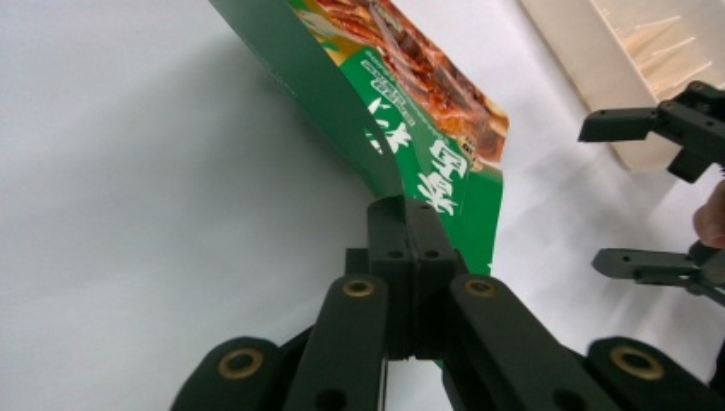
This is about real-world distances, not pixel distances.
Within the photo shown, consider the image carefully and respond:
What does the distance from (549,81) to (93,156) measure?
33.4cm

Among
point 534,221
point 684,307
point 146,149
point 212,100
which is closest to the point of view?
point 146,149

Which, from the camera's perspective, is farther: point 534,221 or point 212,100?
point 534,221

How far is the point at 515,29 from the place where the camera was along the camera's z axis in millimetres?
323

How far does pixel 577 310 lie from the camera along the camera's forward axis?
24.0 centimetres

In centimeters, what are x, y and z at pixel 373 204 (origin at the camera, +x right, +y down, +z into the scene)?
(0.4, 0.0, 12.7)

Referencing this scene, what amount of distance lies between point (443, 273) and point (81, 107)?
148 millimetres

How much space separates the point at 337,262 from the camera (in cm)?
17.1

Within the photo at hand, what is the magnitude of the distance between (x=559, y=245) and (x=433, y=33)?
0.172 m

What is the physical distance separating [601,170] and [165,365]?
13.40 inches

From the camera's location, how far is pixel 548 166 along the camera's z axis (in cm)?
27.7

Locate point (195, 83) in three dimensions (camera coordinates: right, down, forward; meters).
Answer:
(-0.075, -0.055, 0.165)

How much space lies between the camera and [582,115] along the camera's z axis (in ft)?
1.078

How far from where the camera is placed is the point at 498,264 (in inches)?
8.62

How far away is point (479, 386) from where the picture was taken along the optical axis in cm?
6.6

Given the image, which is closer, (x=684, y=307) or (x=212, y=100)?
(x=212, y=100)

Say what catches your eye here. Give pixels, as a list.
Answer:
- bag (426, 154)

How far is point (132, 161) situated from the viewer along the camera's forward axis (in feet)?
0.469
